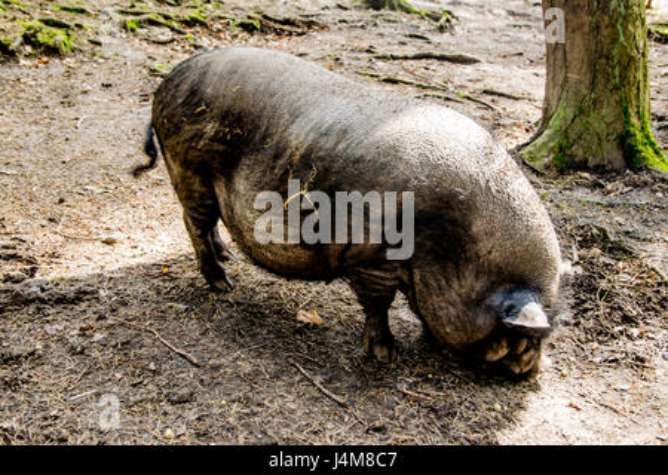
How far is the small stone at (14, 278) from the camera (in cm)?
381.1
